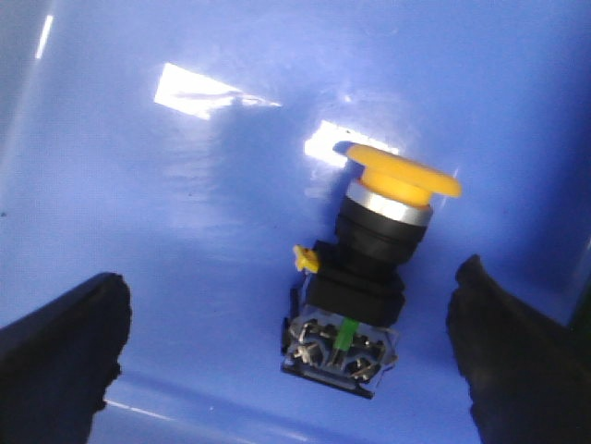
distance camera to point (204, 56):
0.16 meters
distance camera to point (285, 135):
0.16 meters
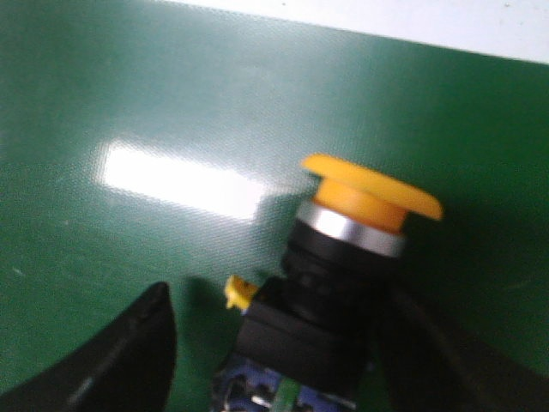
distance camera to point (306, 15):
0.14 meters
distance camera to point (190, 74):
0.14 meters
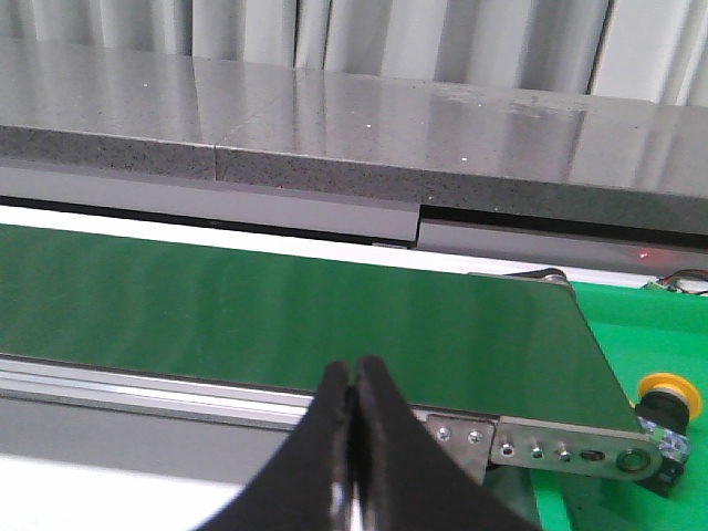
distance camera to point (248, 285):
0.37 meters
distance camera to point (320, 420):
0.09 meters
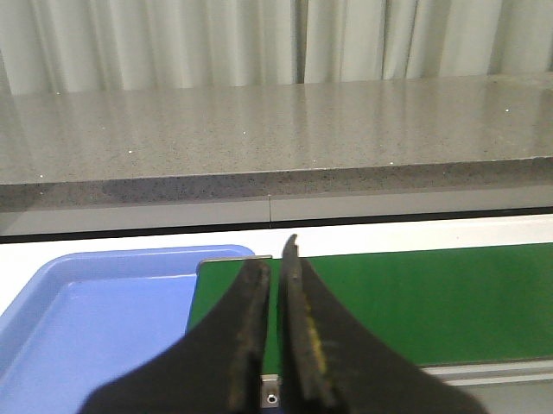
distance camera to point (291, 141):
0.72 meters
distance camera to point (267, 349):
0.33 meters
